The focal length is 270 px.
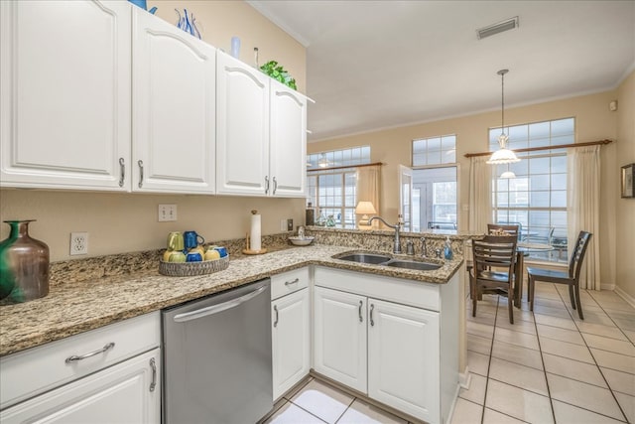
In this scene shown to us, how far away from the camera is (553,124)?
4.36 meters

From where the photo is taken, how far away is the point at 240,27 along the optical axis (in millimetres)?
2172

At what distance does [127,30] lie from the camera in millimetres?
1261

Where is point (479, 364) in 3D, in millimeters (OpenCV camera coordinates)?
(1294, 1219, 2180)

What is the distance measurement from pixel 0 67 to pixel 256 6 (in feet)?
6.14

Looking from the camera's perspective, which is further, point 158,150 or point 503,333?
point 503,333

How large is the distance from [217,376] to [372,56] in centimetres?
327

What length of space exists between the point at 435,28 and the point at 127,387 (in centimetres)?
338

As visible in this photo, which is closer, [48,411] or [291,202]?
[48,411]

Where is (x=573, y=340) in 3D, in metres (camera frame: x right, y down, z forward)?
(2.36, 1.18, 2.51)

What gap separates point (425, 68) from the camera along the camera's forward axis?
3336 mm

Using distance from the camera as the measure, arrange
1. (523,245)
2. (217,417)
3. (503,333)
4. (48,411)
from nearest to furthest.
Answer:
(48,411) → (217,417) → (503,333) → (523,245)

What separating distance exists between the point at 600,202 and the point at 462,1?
3.76m

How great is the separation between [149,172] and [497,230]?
4.00 m

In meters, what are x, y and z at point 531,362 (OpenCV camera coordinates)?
(1.71, 1.21, 2.19)

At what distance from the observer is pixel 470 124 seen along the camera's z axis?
4.94 m

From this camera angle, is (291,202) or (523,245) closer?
(291,202)

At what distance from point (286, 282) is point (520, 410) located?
1.65 metres

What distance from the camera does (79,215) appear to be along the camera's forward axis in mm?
1384

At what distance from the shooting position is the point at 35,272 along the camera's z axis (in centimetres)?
110

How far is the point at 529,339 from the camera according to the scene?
256cm

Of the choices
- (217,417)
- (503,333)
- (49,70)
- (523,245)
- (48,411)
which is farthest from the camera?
(523,245)

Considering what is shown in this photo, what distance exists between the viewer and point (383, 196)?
19.4 feet
